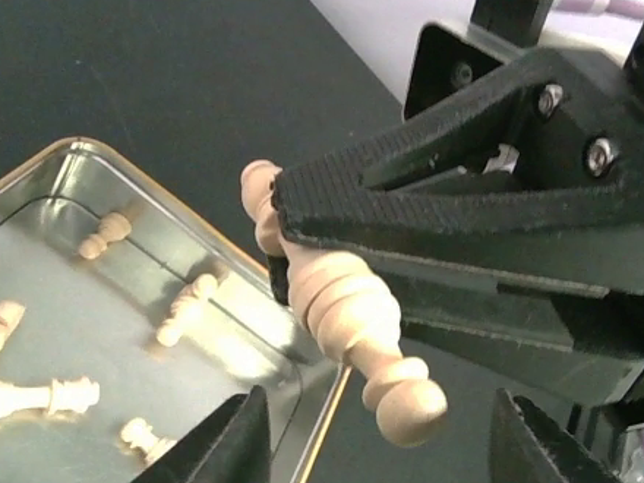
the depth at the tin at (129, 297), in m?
0.315 meters
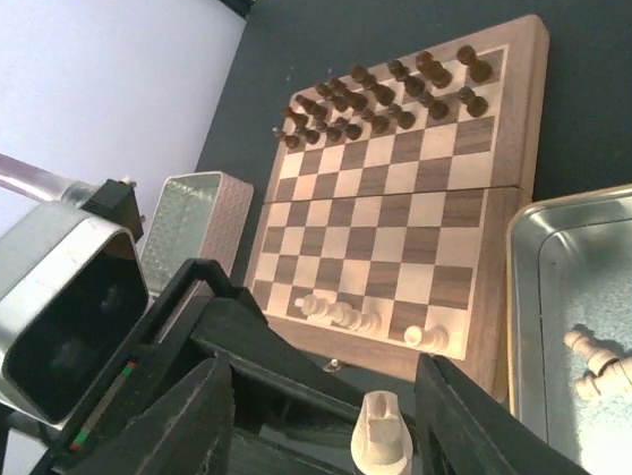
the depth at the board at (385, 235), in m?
0.371 meters
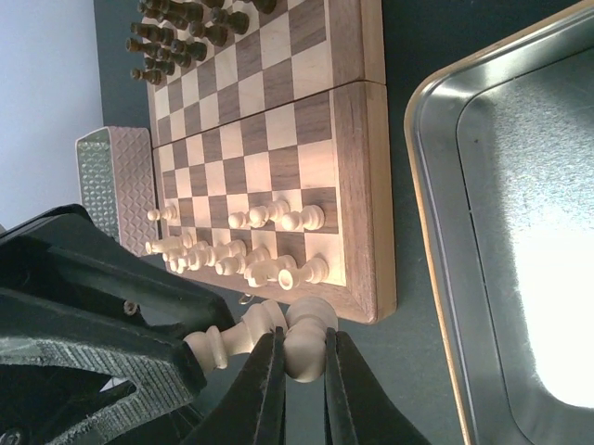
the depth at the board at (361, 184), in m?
0.210 meters
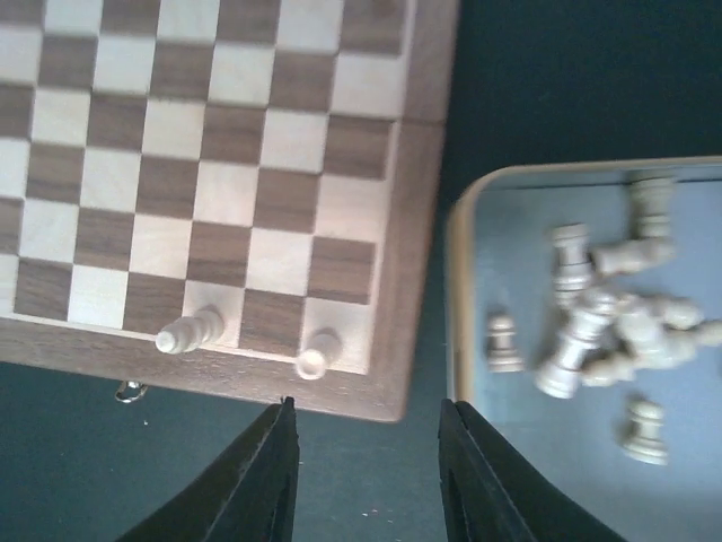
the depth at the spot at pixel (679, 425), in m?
0.218 meters
